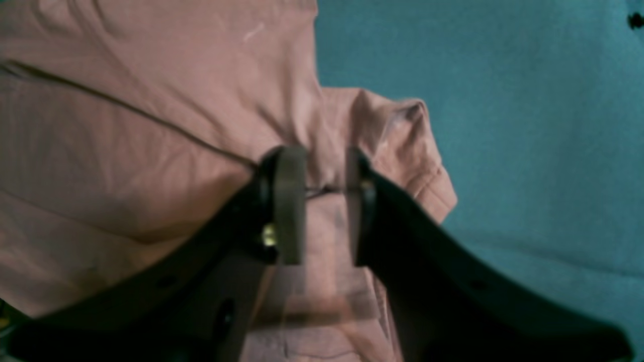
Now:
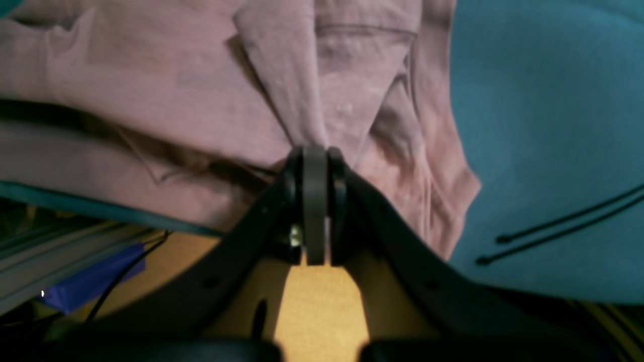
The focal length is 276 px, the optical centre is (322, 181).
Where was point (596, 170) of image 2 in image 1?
out of view
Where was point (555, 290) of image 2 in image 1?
out of view
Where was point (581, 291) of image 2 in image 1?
out of view
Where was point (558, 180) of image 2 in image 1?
out of view
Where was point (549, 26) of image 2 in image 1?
[506, 272]
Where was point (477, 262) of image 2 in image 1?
out of view
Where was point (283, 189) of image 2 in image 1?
on the gripper
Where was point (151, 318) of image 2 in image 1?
on the gripper
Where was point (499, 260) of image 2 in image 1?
out of view
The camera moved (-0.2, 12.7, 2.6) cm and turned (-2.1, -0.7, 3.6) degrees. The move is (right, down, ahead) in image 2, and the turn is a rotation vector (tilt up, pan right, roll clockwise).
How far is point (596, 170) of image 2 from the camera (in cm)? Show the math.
In image 1: out of view, so can't triangulate
Depth by eye: about 15.5 cm
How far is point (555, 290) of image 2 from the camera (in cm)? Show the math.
In image 1: out of view, so can't triangulate
Depth by eye: about 17.2 cm
